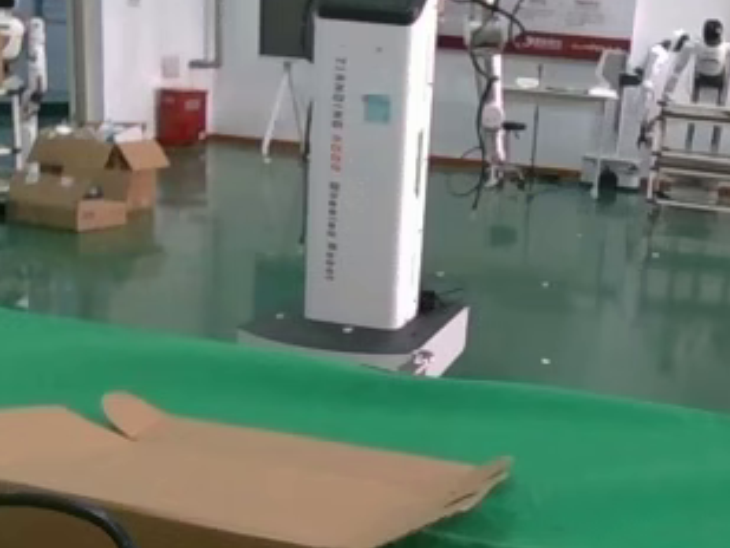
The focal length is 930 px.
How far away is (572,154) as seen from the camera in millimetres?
6502

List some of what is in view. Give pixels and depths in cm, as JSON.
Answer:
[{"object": "glossy green floor", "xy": [709, 315], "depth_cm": 381.6}]

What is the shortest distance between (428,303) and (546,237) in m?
2.315

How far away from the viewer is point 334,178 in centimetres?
262.3

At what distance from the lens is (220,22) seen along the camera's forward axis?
7.390 meters

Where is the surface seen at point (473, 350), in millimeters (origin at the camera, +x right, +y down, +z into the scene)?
(395, 278, 3328)

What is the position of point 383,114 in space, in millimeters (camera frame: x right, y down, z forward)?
(58, -426, 2551)

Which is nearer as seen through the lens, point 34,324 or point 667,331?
point 34,324

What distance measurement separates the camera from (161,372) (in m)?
0.830

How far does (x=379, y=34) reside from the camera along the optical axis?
98.07 inches

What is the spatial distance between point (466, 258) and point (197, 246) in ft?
4.295

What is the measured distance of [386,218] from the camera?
102.70 inches

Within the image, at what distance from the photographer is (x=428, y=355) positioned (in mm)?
2640

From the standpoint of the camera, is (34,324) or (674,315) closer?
(34,324)

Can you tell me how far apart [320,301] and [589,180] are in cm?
413.0

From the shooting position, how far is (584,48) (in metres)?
6.359

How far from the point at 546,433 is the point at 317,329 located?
6.564 ft

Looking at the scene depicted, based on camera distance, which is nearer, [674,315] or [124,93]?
[674,315]
